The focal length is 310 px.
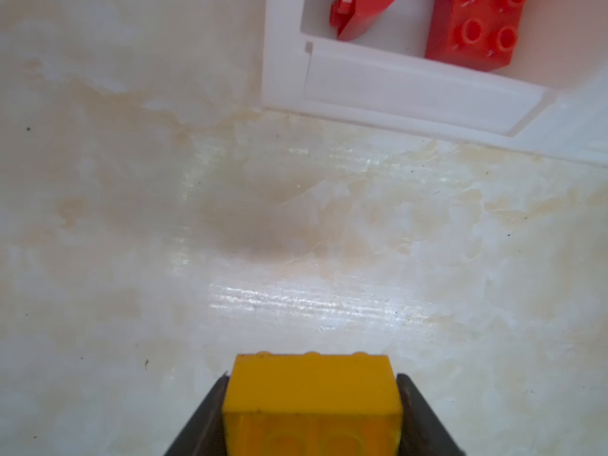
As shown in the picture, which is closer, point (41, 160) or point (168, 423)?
point (41, 160)

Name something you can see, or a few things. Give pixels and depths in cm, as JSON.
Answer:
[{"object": "yellow brick", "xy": [309, 397], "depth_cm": 7.4}, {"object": "red bin", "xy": [402, 85], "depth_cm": 10.9}]

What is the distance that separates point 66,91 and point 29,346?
117 millimetres

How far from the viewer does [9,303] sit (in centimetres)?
15.3

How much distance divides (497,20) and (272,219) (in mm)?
130

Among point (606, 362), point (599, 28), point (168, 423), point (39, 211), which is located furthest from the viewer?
point (606, 362)

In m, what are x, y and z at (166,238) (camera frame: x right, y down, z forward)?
(-0.067, 0.004, 0.154)

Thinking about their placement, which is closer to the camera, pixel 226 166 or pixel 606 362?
pixel 226 166

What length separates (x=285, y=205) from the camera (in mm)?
157

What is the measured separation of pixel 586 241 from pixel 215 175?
8.57 inches

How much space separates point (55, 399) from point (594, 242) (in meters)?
0.31

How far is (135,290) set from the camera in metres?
0.16

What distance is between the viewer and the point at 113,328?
0.16 metres

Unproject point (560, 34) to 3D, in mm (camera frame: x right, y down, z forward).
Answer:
(98, -69, 112)

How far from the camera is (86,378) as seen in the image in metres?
0.17

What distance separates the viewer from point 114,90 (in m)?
0.14

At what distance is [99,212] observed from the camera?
0.484 ft

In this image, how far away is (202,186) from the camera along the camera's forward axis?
0.492ft
